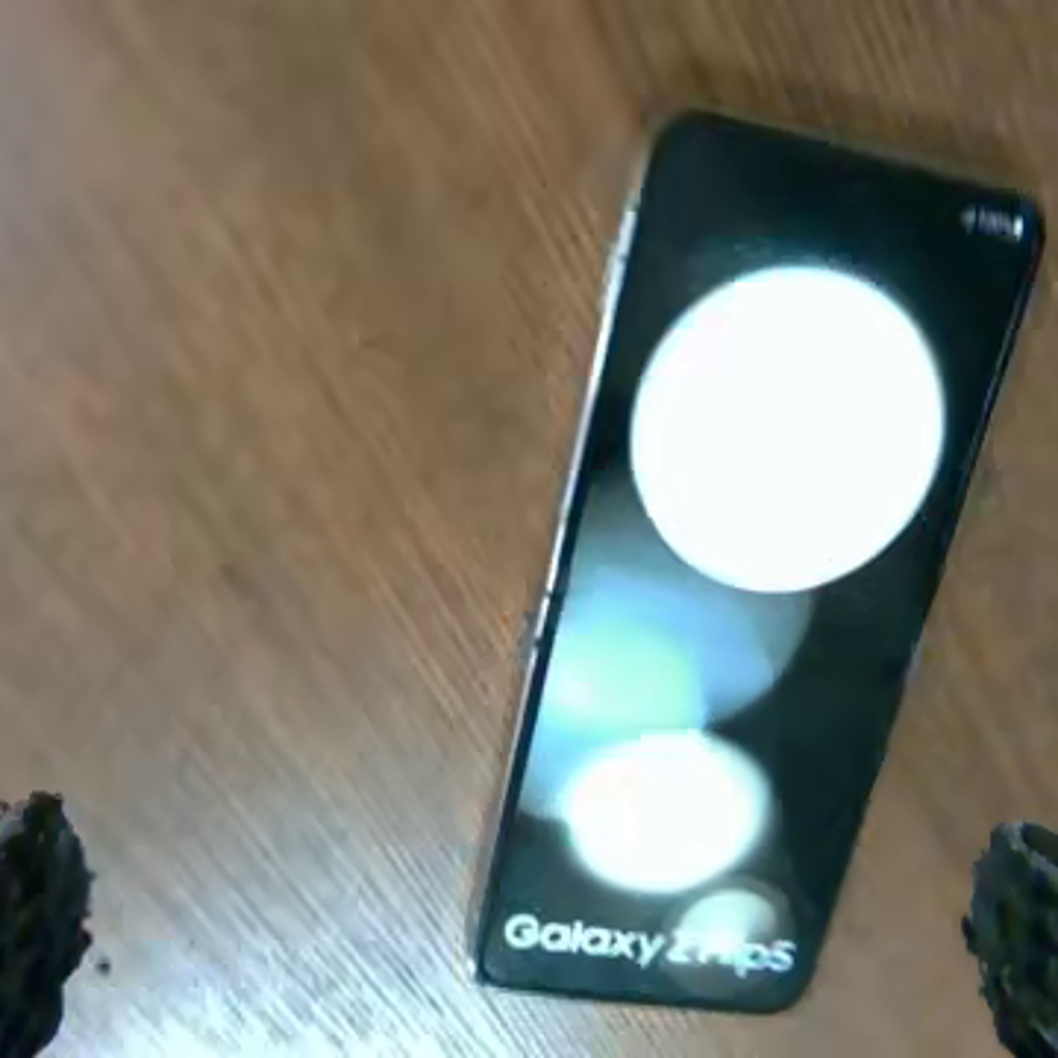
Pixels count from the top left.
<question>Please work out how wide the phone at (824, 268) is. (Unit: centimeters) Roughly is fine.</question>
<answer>8 cm wide.</answer>
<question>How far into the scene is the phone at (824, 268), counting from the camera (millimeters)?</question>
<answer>I'd say 173 mm.</answer>
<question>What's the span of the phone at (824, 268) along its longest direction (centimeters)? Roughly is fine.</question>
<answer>Probably 18 cm.</answer>
